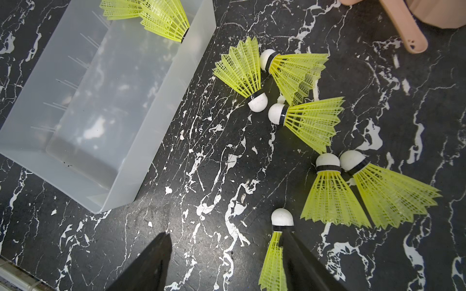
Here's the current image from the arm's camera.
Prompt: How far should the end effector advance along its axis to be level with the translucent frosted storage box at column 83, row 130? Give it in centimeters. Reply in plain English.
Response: Along the tool axis, the translucent frosted storage box sits beyond the tool tip by 17.6 cm.

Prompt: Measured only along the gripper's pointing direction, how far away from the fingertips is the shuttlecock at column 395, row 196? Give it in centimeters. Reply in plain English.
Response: The along-axis distance from the fingertips to the shuttlecock at column 395, row 196 works out to 6.7 cm.

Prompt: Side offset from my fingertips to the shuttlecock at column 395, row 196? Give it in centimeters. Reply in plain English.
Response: Lining my fingers up with the shuttlecock at column 395, row 196 takes a sideways move of 17.3 cm to the right.

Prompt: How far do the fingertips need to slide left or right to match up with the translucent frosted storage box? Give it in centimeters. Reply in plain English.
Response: To be in line with the translucent frosted storage box, the fingertips should slide 22.7 cm to the left.

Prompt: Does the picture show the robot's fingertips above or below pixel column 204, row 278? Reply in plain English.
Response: The robot's fingertips appear above pixel column 204, row 278 in the picture.

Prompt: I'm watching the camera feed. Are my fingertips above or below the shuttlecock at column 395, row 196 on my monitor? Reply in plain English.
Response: In the shot, the fingertips are below the shuttlecock at column 395, row 196.

